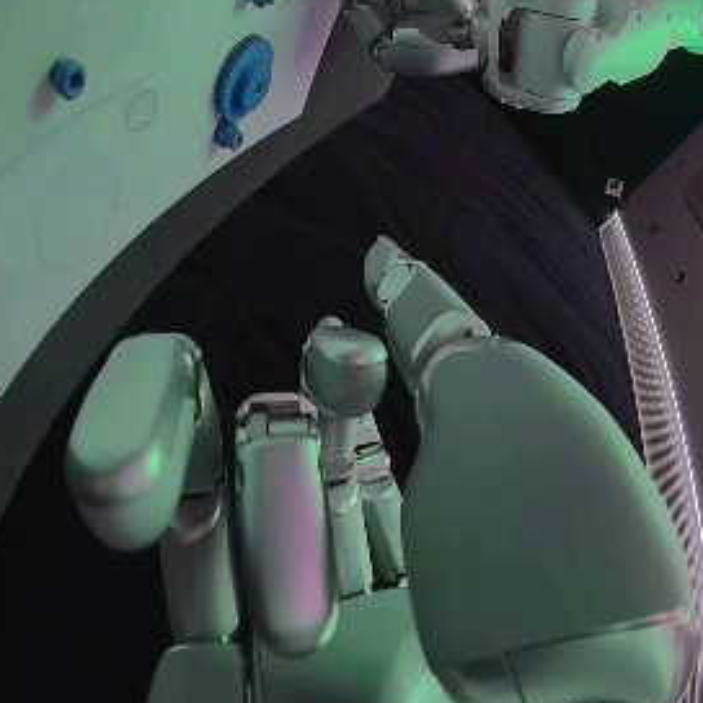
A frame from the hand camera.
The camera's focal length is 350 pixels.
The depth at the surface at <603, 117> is 202.0 centimetres.
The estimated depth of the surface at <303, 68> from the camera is 34.4 centimetres.
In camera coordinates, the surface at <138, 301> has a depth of 31.9 centimetres.
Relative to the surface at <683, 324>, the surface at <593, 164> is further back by 101.0 centimetres.
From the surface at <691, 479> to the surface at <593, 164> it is 226.5 centimetres.
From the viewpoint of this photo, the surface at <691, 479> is 93.3 centimetres away.
